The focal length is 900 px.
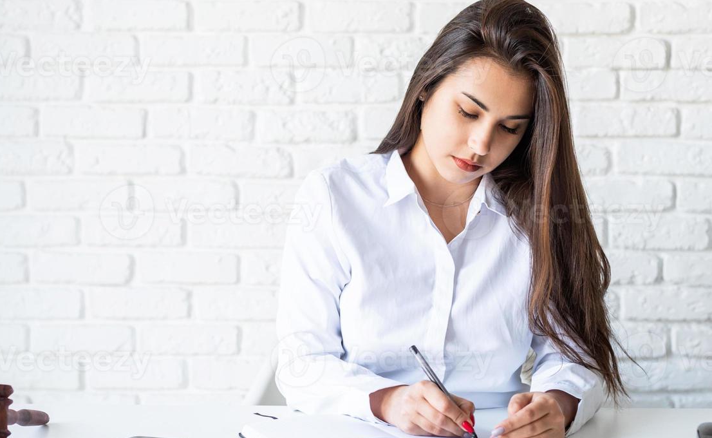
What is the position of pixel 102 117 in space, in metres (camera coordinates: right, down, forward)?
(-0.62, -0.25, 2.23)

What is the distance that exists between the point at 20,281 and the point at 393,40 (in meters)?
1.09

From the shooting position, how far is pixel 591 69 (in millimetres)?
2166

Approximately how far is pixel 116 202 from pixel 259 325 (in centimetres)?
46

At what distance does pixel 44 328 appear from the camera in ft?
7.45

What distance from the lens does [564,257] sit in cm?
170

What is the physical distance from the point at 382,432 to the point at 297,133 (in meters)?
1.06

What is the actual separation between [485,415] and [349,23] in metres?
1.08

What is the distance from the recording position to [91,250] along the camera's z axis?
88.7 inches

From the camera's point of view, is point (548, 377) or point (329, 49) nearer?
point (548, 377)

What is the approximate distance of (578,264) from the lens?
169 cm

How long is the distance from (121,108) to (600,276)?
120 cm

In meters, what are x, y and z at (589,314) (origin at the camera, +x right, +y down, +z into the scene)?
(0.43, 0.18, 1.67)

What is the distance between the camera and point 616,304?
220cm

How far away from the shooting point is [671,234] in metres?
2.18

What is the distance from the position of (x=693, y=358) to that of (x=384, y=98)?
0.99 m

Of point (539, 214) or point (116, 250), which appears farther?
point (116, 250)

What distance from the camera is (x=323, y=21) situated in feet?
7.16

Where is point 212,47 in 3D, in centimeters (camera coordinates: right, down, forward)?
(-35, -41, 221)

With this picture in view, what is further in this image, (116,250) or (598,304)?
(116,250)

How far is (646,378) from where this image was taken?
2220 mm
